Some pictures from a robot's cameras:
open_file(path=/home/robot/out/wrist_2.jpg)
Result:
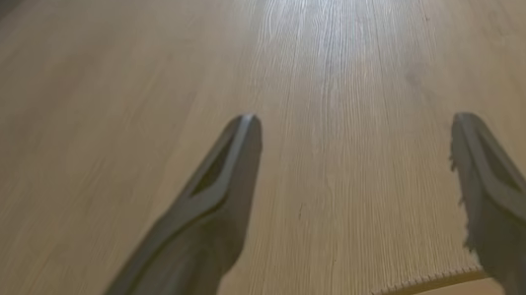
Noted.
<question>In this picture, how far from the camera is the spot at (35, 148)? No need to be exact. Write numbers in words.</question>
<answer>Ninety-five centimetres.</answer>
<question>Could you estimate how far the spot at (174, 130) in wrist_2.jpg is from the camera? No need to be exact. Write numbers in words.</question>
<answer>Ninety-two centimetres.</answer>
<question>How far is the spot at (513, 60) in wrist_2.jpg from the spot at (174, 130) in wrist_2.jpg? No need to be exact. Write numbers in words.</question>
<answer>Sixty-six centimetres.</answer>
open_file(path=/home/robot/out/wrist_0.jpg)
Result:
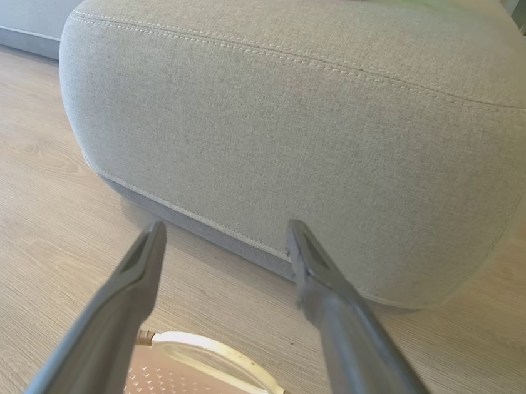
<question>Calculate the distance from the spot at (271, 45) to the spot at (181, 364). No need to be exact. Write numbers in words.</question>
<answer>Twenty-nine centimetres.</answer>
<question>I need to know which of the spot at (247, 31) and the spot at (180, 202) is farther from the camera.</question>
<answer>The spot at (180, 202).</answer>
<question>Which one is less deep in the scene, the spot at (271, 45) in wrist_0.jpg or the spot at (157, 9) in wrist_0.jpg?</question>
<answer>The spot at (271, 45) in wrist_0.jpg.</answer>
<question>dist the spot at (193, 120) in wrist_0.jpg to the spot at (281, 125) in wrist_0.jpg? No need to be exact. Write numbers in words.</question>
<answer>Ten centimetres.</answer>
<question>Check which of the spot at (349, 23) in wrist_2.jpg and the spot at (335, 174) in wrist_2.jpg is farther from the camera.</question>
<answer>The spot at (349, 23) in wrist_2.jpg.</answer>
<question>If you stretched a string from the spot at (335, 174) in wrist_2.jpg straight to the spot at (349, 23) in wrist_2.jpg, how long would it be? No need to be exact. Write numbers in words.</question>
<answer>Forty-seven centimetres.</answer>
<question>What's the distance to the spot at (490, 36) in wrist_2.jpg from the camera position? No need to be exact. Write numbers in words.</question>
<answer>Ninety-six centimetres.</answer>
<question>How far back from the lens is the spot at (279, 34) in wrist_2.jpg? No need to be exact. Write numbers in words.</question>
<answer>One hundred eleven centimetres.</answer>
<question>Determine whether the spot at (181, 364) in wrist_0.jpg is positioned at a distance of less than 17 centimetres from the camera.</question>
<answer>No.</answer>
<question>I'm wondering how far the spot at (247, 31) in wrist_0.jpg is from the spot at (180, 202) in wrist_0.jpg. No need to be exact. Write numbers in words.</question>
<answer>Twenty-three centimetres.</answer>
